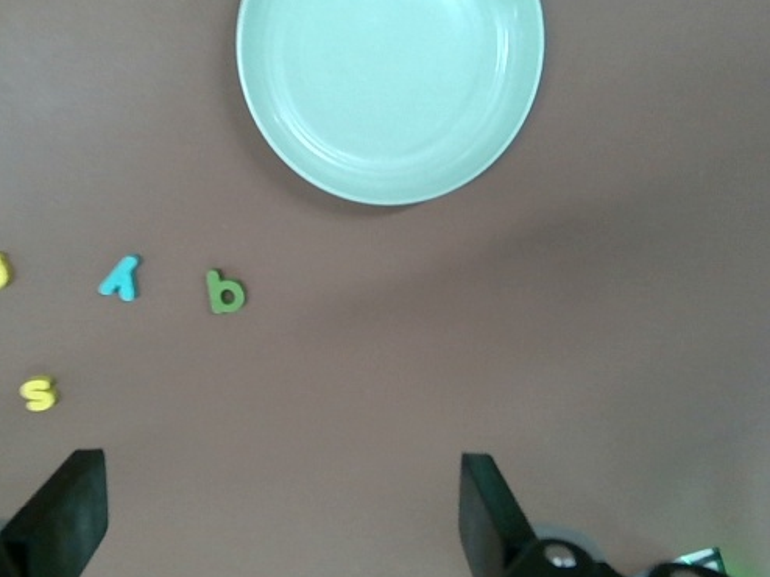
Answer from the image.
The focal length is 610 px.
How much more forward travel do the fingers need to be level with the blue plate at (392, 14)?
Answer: 25.6 centimeters
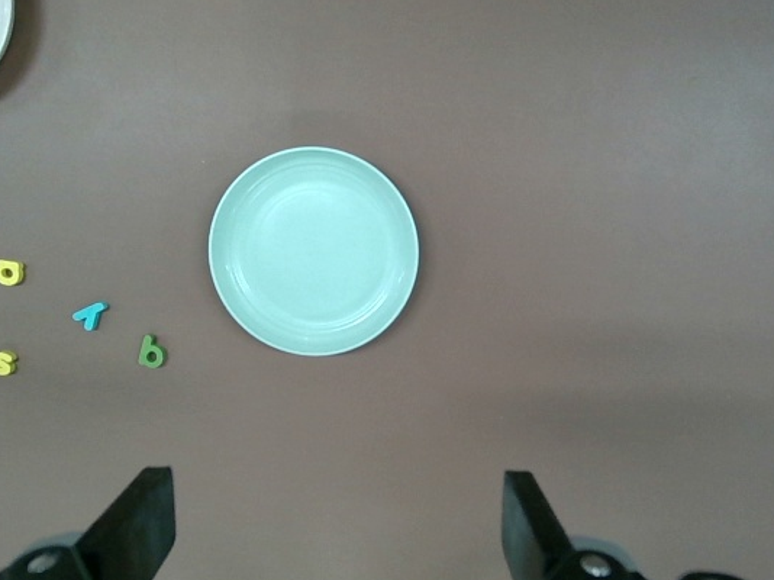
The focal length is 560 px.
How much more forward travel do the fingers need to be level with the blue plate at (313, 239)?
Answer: 39.2 centimeters
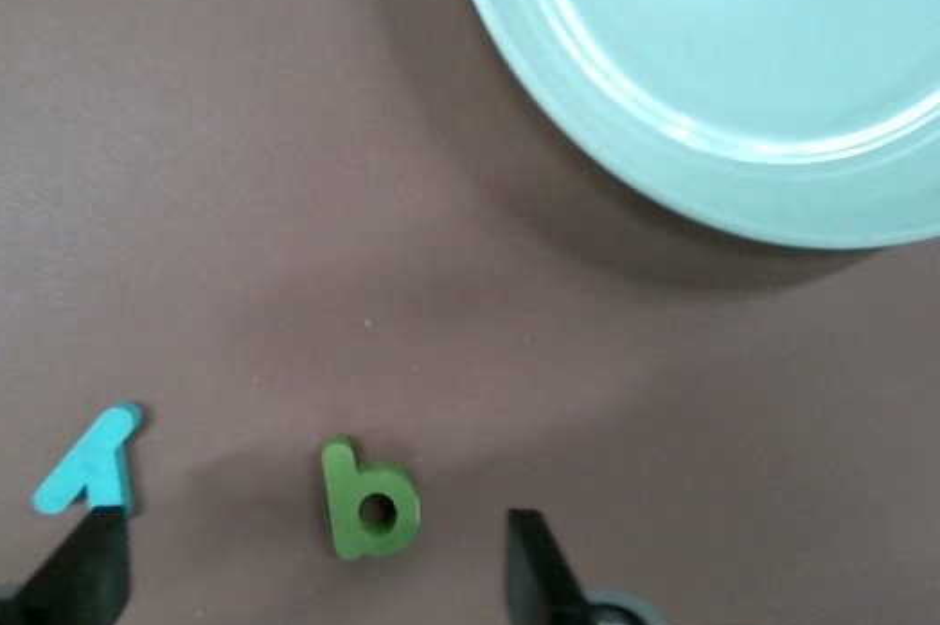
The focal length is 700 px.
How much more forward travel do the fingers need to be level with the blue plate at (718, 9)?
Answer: 2.9 centimeters
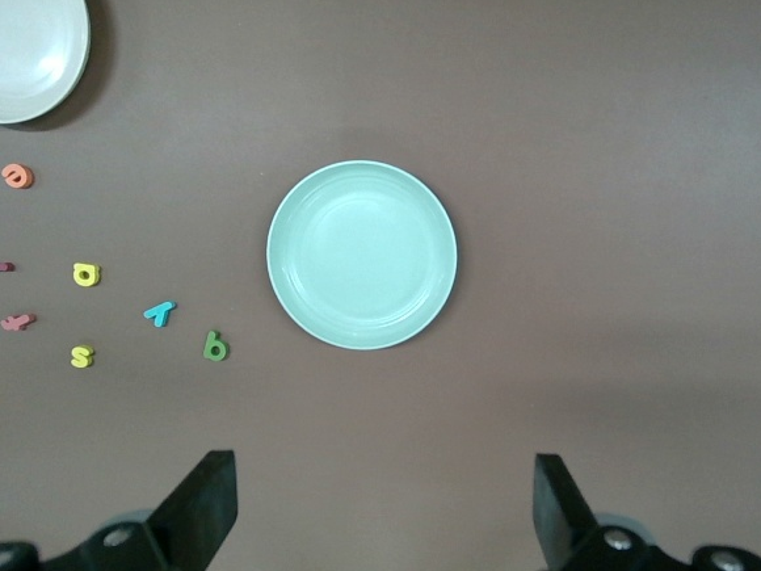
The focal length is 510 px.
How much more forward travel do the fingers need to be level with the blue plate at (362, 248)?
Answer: 39.2 centimeters
